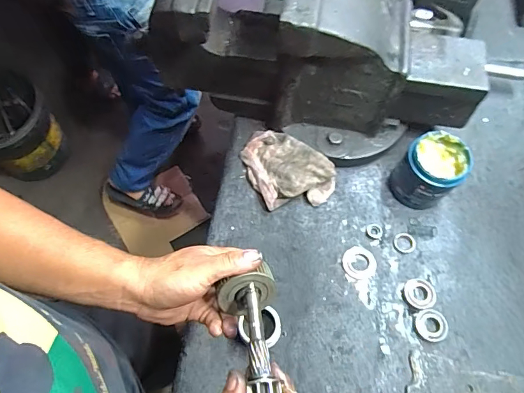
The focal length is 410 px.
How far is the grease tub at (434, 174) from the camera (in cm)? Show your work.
Opposite edges: (398, 201), (460, 139)
True size ≈ 14.3 cm
Size in pixels = sqrt((460 - 398)^2 + (201 - 139)^2) = 88 px
Depth = focal length * true size / size in pixels = 410 * 14.3 / 88 = 66.6 cm
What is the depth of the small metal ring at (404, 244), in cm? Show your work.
Opposite edges: (393, 243), (416, 243)
True size ≈ 3.8 cm
Size in pixels = 416 - 393 = 23 px
Depth = focal length * true size / size in pixels = 410 * 3.8 / 23 = 67.7 cm
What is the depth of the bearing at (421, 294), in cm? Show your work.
Opposite edges: (402, 294), (436, 294)
True size ≈ 5.2 cm
Size in pixels = 436 - 402 = 34 px
Depth = focal length * true size / size in pixels = 410 * 5.2 / 34 = 62.7 cm
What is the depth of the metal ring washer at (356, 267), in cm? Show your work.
Opposite edges: (341, 263), (376, 263)
True size ≈ 5.6 cm
Size in pixels = 376 - 341 = 35 px
Depth = focal length * true size / size in pixels = 410 * 5.6 / 35 = 65.6 cm
